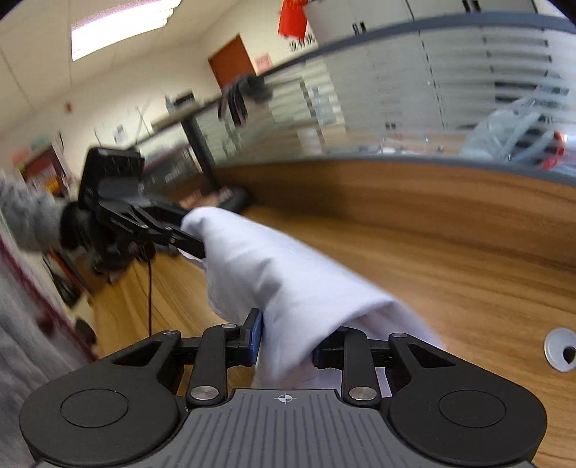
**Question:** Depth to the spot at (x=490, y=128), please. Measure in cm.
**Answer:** 25.3 cm

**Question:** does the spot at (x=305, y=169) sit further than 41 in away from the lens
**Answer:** no

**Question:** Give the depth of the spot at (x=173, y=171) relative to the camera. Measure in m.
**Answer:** 0.878 m

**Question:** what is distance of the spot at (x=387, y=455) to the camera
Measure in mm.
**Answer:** 35 mm

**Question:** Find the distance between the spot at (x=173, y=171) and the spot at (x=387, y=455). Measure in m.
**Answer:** 0.989 m

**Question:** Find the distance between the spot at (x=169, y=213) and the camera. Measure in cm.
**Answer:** 25.0 cm

